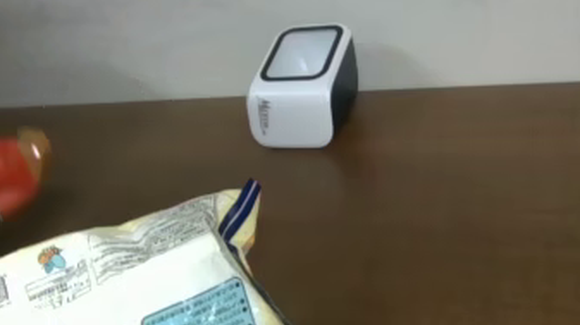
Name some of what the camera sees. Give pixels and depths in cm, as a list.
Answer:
- scanner [302, 90]: 54.0 cm

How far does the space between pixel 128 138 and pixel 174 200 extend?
0.624ft

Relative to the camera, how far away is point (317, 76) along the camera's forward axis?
1.788 feet

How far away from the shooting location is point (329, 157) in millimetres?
542

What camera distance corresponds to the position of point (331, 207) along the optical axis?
0.465 metres

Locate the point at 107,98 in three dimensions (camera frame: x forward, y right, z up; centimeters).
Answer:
(82.2, -25.7, 9.1)

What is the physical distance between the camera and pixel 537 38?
22.30 inches

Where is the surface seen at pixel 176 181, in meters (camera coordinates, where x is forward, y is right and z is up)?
(0.565, -0.110, -0.019)

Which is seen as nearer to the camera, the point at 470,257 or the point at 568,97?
the point at 470,257

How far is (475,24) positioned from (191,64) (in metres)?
0.362

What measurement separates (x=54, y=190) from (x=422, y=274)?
40.8cm

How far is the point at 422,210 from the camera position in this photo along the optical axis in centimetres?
43.3

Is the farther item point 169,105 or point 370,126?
point 169,105

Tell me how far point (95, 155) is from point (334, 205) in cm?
32.9

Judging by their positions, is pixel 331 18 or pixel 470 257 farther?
pixel 331 18

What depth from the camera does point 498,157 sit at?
0.478 meters

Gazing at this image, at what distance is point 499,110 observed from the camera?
0.553 metres

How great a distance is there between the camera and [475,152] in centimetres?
49.2
